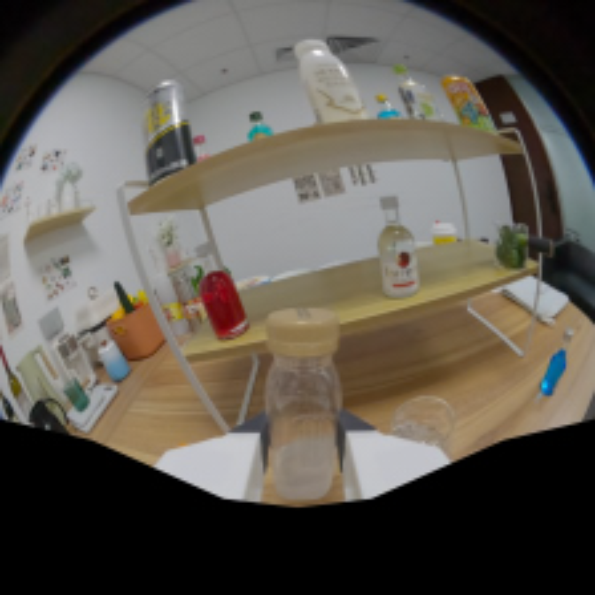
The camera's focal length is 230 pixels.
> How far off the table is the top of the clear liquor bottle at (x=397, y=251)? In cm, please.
Its top is 25.0cm up.
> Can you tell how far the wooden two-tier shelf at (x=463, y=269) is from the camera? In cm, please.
It's about 23.3cm away.
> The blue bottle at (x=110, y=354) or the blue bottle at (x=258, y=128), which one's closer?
Looks like the blue bottle at (x=258, y=128).
